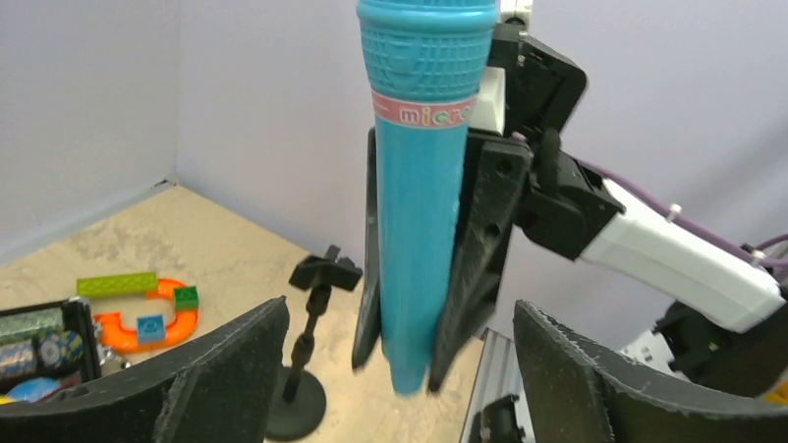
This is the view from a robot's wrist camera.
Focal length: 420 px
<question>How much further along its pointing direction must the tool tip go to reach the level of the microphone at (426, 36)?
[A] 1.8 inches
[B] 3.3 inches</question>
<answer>[A]</answer>
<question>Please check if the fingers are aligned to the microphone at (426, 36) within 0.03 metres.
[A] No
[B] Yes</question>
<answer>[A]</answer>
